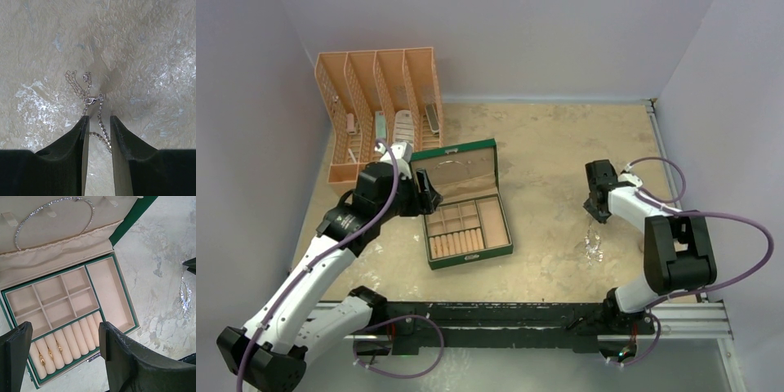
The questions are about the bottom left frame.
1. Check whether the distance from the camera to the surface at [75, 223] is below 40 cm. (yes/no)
yes
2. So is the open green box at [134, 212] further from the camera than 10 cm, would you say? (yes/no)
yes
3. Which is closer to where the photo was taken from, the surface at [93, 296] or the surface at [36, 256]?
Looks like the surface at [36, 256].
